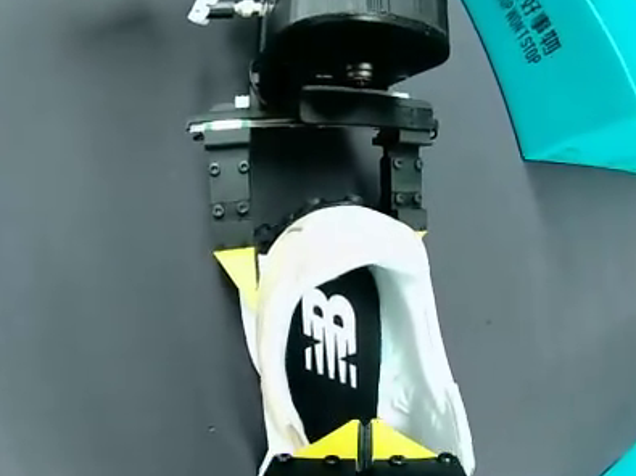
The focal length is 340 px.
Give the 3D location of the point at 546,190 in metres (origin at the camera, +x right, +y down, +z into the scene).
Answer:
(0.220, -0.057, 0.277)

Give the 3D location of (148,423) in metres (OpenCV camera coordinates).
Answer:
(-0.123, 0.120, 0.187)

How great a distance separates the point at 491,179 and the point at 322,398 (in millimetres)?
225

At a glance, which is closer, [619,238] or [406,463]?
[406,463]

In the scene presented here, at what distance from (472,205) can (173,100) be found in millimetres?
249

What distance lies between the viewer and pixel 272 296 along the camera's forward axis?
0.458ft

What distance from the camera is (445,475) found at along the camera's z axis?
0.215 feet

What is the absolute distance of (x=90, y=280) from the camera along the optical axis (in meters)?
0.196

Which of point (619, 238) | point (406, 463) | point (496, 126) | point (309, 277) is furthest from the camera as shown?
point (619, 238)

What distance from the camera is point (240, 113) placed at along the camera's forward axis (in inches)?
6.18

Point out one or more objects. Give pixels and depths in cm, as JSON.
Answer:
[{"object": "insole", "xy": [332, 344], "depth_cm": 17.8}]

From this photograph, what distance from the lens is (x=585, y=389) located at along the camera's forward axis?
10.15 inches

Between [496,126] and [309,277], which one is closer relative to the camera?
[309,277]

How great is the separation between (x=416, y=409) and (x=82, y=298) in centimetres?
22.9

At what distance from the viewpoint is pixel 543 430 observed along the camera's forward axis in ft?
0.789

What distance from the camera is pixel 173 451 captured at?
0.612 feet

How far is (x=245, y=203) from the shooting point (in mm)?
161

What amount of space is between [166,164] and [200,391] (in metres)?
0.155
